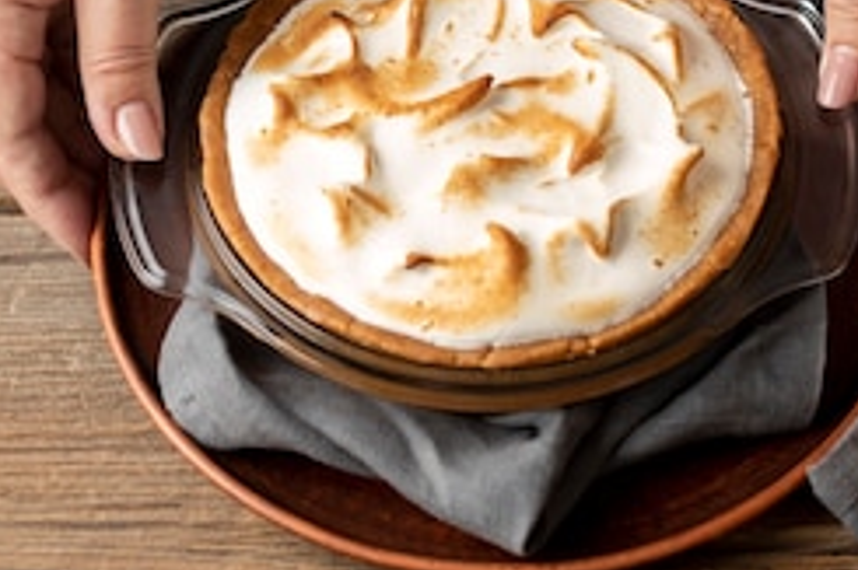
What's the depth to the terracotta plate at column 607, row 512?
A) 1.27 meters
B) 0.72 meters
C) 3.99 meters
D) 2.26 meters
A) 1.27 meters
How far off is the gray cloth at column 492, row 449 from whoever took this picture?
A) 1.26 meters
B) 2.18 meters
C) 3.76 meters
A) 1.26 meters
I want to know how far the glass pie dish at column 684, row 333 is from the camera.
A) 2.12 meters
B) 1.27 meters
B) 1.27 meters
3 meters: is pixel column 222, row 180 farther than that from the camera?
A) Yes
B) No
B) No
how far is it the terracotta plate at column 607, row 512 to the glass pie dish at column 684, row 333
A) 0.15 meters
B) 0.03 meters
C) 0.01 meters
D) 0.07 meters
D) 0.07 meters
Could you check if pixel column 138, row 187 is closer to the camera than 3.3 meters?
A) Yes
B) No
A) Yes
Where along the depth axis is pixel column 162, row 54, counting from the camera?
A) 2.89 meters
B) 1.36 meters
B) 1.36 meters
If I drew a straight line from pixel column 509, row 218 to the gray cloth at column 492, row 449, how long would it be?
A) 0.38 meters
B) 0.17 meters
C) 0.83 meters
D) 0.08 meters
D) 0.08 meters
